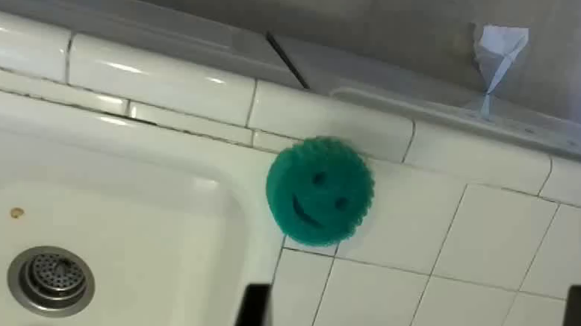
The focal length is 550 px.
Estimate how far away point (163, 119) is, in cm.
49.0
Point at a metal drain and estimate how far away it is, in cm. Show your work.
Position in the image: (48, 274)
Endpoints: (8, 281), (93, 281)
Size in pixels = 93 - 8 = 85 px
Real size ≈ 11.1 cm
Depth = focal length · real size / size in pixels = 550 · 11.1 / 85 = 71.8 cm
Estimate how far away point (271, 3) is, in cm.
109.1
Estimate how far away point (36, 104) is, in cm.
46.8
